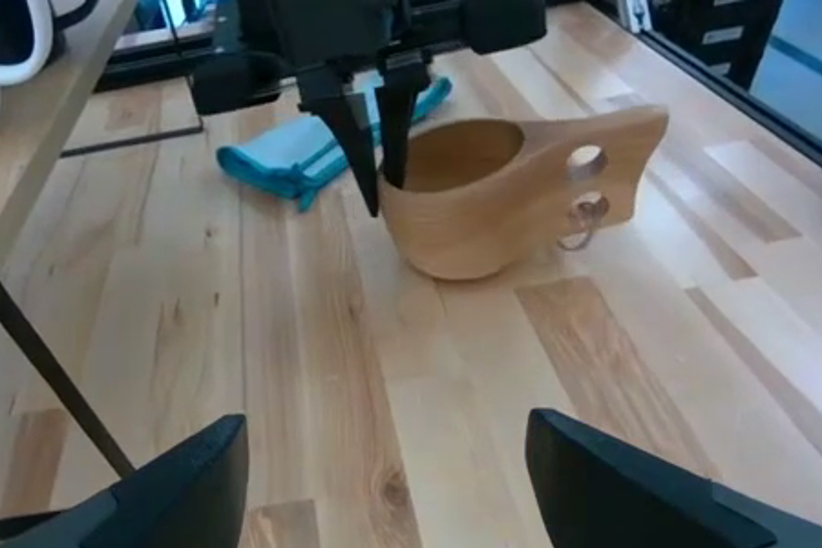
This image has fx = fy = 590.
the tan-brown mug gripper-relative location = 0.068 m right, 0.021 m up, 0.222 m forward
